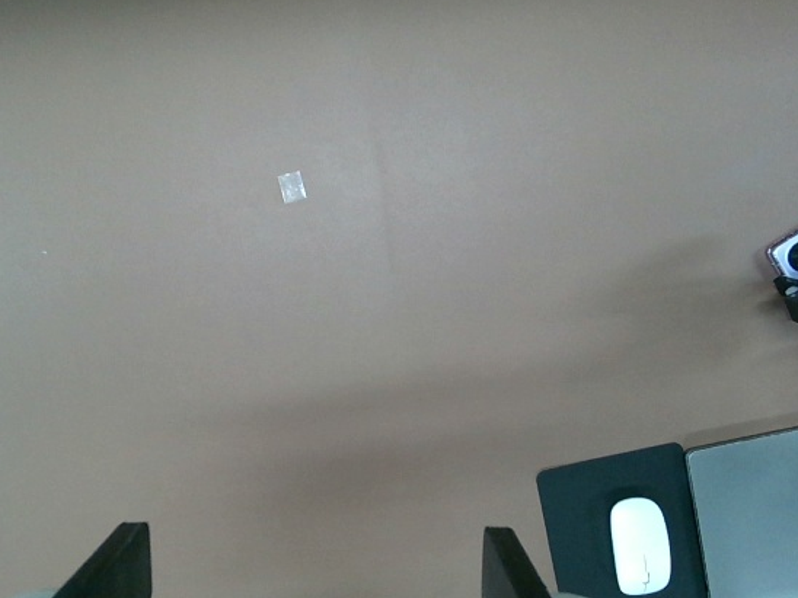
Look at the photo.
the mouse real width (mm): 61
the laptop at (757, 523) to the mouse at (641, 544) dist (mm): 130
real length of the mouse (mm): 111
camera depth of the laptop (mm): 616
